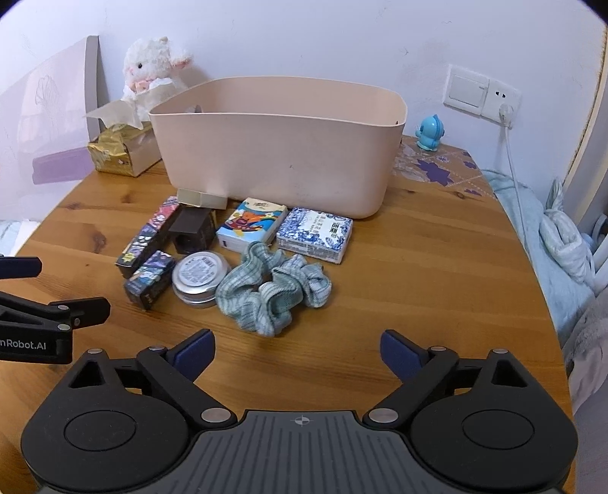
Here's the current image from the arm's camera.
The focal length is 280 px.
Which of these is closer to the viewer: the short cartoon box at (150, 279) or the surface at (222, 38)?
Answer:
The short cartoon box at (150, 279).
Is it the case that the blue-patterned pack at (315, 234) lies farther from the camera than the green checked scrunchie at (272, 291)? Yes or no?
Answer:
Yes.
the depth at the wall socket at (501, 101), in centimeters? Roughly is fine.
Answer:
39 centimeters.
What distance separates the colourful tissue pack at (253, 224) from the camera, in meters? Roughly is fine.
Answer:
0.27 meters.
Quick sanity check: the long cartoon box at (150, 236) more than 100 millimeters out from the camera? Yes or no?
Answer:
Yes.
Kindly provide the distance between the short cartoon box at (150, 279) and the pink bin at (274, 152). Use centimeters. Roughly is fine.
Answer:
16 centimeters.
